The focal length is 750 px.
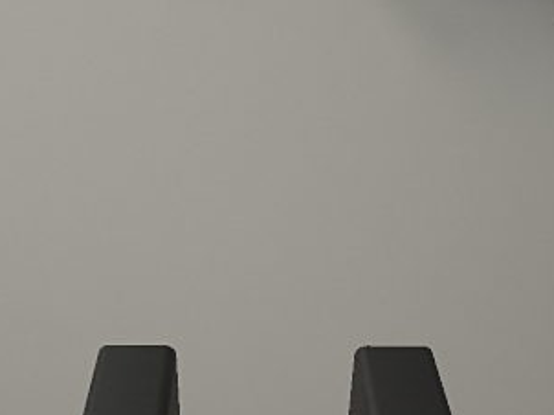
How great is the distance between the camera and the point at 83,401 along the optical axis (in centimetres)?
20.5

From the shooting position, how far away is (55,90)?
0.241 m

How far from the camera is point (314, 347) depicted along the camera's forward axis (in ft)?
0.699

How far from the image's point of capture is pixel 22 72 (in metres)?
0.243

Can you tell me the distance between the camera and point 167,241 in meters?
0.223

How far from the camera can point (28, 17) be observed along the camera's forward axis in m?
0.251

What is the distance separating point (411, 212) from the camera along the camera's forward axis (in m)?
0.230
